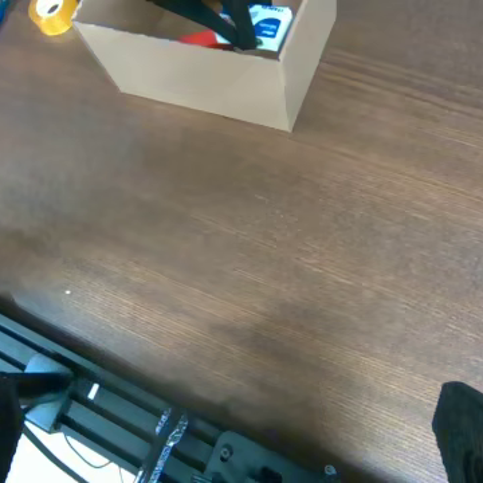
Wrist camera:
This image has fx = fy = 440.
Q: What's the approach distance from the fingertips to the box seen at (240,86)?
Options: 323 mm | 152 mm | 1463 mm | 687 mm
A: 323 mm
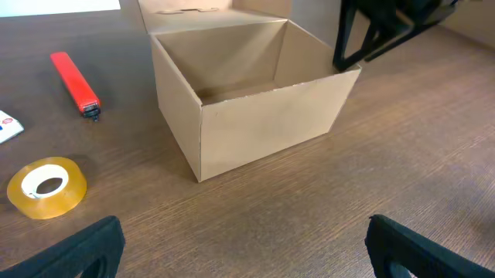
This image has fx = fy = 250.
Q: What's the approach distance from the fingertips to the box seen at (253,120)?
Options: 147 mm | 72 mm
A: 147 mm
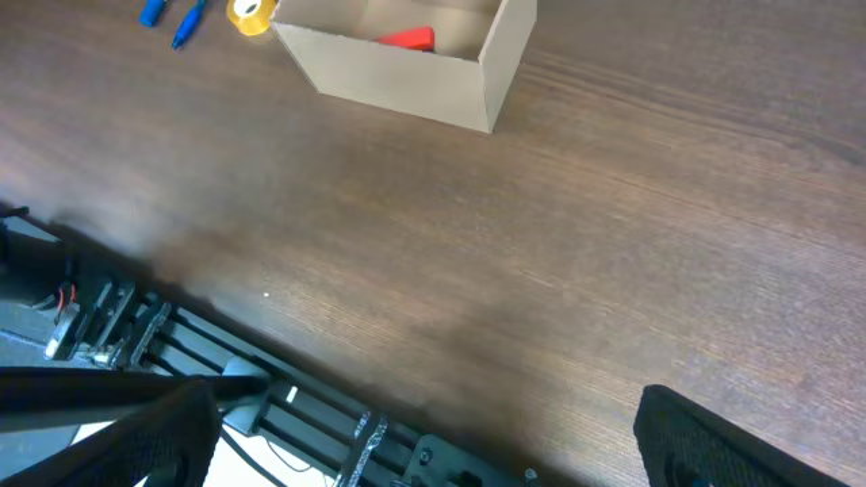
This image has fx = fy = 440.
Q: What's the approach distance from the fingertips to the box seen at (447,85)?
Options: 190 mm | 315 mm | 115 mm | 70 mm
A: 315 mm
